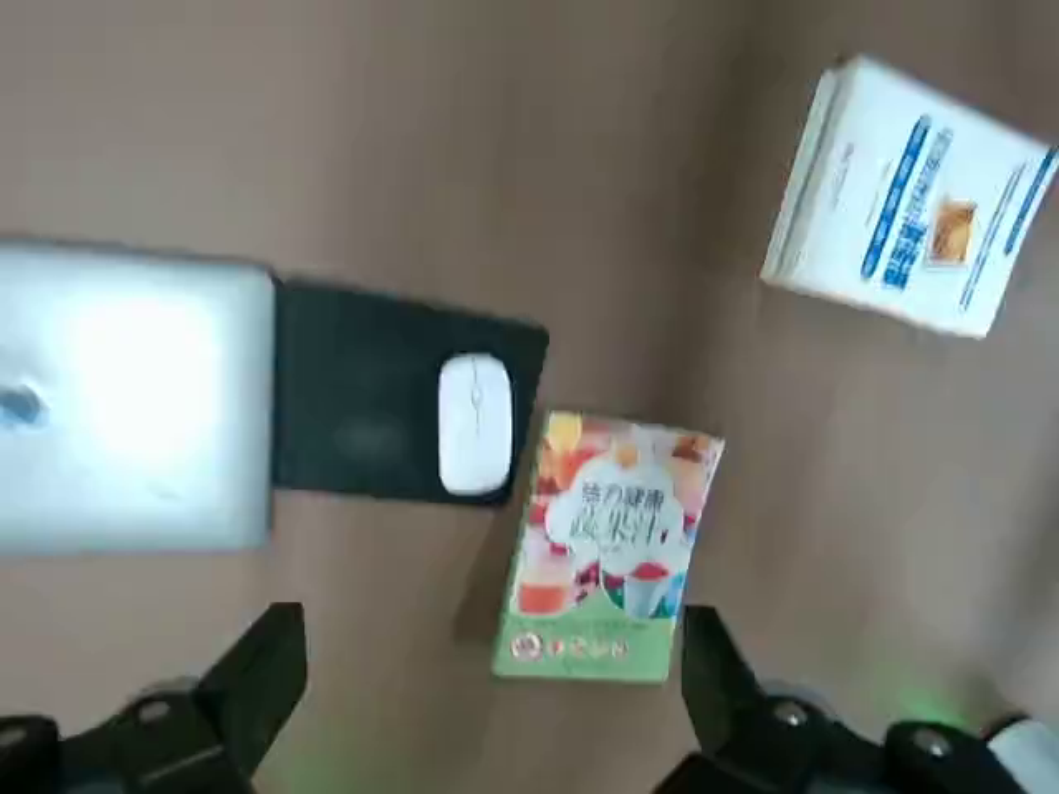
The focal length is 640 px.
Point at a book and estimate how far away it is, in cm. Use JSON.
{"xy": [609, 546], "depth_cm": 57.4}
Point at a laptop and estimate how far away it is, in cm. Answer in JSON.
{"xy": [133, 397], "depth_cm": 42.4}
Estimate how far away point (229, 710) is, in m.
0.107
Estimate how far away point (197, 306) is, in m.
0.419
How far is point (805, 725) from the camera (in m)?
0.092
